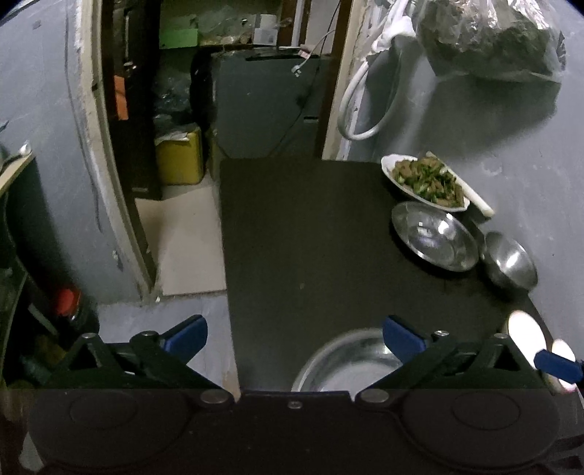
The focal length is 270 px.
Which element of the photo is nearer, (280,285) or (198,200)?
(280,285)

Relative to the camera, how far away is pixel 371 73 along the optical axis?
62.5 cm

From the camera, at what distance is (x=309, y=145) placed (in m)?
1.15

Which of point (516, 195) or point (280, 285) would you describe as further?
point (516, 195)

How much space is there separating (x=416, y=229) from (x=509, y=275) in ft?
0.61

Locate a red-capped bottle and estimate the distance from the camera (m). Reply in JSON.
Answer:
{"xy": [68, 301], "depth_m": 0.753}

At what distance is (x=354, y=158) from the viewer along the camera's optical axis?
83.4 cm

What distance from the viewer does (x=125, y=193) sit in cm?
79.3

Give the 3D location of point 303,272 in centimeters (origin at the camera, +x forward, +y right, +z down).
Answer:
(32.4, 0.9, 2.5)

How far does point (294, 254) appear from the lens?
13.46 inches

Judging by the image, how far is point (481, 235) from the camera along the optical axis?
1.480 ft

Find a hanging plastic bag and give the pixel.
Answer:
[489, 37]

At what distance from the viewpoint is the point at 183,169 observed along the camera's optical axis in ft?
5.08

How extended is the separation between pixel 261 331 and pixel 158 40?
73.49 inches

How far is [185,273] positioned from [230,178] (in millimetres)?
878

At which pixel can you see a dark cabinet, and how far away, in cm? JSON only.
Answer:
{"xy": [263, 106], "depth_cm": 97.3}

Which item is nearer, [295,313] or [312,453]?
[312,453]

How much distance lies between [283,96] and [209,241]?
0.79m

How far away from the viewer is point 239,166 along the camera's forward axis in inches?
18.85

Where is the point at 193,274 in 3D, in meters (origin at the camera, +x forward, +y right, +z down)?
(1.195, -0.472, 0.107)
